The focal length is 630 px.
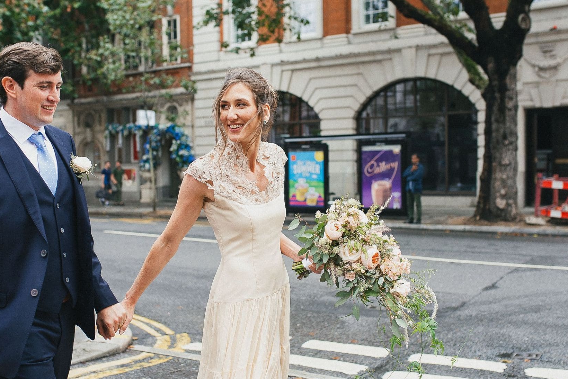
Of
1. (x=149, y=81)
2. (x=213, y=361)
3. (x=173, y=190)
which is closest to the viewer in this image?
(x=213, y=361)

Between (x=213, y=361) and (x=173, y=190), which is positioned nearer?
(x=213, y=361)

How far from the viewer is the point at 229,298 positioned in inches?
113

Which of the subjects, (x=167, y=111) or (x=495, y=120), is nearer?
(x=495, y=120)

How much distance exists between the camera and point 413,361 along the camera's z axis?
11.3ft

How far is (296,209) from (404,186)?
136 inches

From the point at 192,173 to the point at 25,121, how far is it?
75 centimetres

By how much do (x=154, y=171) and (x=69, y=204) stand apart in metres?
25.4

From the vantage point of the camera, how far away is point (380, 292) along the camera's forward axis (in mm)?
3073

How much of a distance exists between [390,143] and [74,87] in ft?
64.7

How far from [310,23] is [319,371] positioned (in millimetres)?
20617

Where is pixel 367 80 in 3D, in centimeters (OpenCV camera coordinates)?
(299, -391, 2283)

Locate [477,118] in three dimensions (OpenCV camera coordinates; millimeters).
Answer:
(6265, -2315, 20847)

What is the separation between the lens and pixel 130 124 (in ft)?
95.0

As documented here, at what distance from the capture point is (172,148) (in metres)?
26.4

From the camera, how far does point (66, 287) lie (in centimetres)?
262

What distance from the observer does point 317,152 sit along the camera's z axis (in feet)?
61.5

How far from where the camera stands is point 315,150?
18796 millimetres

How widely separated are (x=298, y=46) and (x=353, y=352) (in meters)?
20.0

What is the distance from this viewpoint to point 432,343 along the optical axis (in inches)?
129

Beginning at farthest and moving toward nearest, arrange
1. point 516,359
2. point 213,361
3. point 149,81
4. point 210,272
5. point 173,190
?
point 173,190, point 149,81, point 210,272, point 516,359, point 213,361

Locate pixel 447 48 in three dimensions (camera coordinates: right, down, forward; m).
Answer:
(5.42, -4.66, 21.22)
